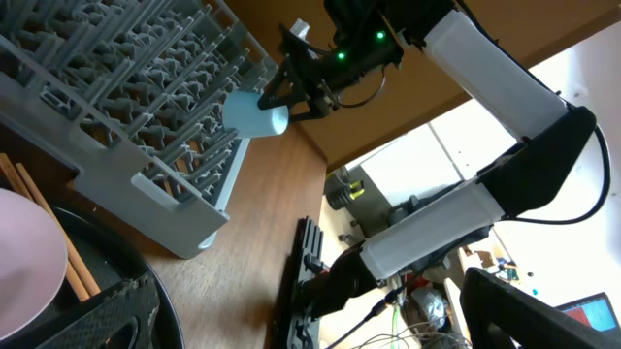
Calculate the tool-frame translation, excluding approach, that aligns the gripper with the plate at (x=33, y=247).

left by 23.6 centimeters, down by 10.0 centimeters

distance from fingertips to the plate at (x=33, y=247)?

29.2 centimeters

